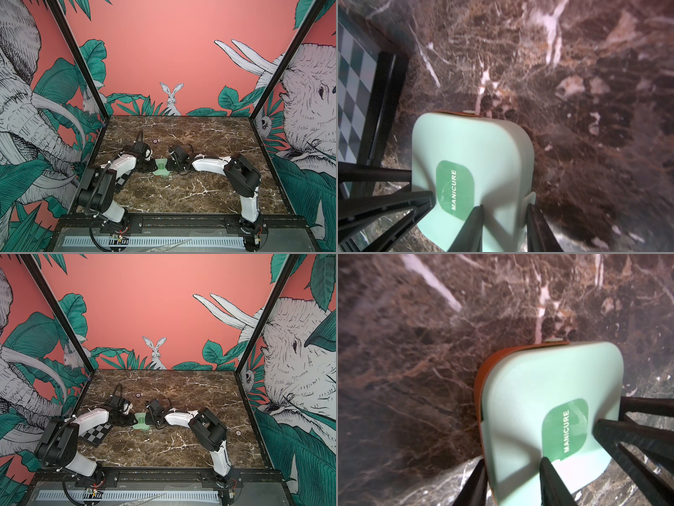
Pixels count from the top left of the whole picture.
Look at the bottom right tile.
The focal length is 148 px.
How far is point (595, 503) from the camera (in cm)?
18.5
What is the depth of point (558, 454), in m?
0.091
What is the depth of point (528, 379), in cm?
7.0
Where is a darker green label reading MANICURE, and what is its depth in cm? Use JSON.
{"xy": [565, 427], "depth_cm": 8.9}
